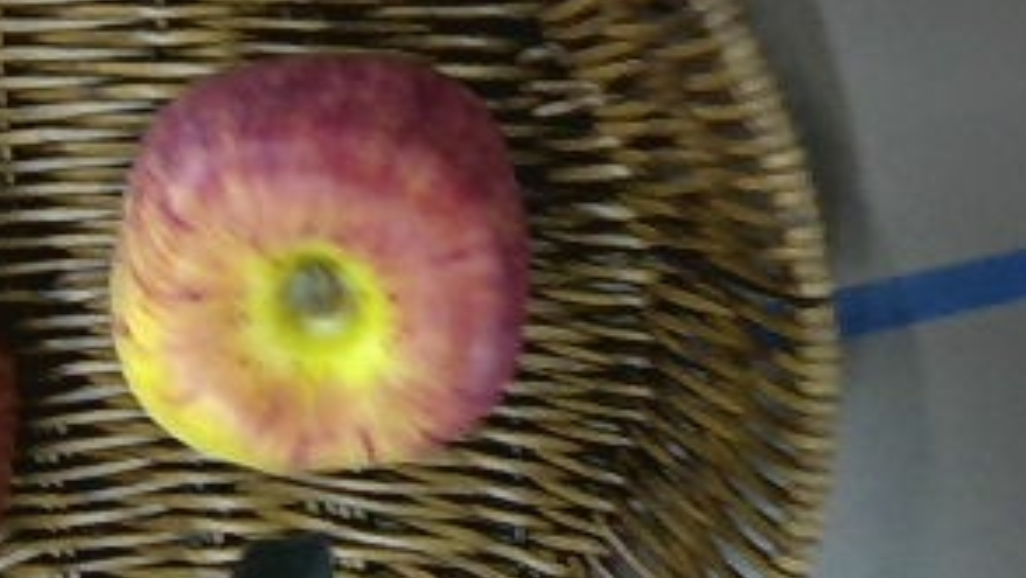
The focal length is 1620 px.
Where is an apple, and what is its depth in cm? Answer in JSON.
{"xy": [323, 243], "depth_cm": 24.4}
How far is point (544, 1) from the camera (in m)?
0.296
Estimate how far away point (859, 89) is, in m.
0.306
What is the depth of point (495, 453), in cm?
31.3
